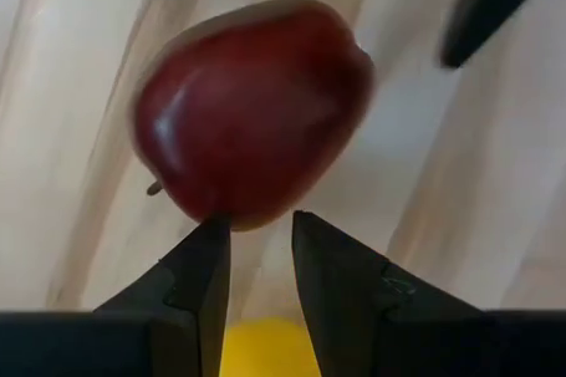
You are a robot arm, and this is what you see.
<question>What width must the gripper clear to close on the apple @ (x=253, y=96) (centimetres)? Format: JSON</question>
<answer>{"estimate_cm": 7.0}</answer>
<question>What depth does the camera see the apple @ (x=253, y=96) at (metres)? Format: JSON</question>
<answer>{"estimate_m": 0.104}</answer>
